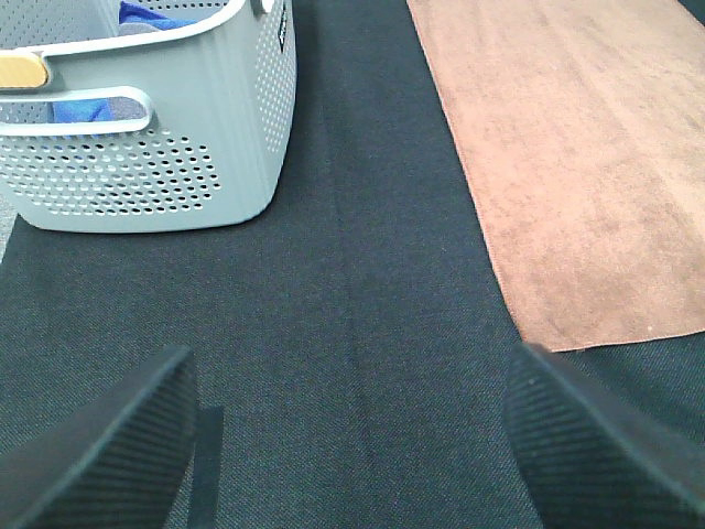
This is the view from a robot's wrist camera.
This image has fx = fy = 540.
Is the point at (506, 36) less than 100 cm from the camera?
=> yes
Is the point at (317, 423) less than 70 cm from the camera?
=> yes
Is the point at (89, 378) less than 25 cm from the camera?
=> no
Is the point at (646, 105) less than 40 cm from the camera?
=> no
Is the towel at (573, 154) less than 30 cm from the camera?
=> no
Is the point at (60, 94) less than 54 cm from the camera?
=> yes
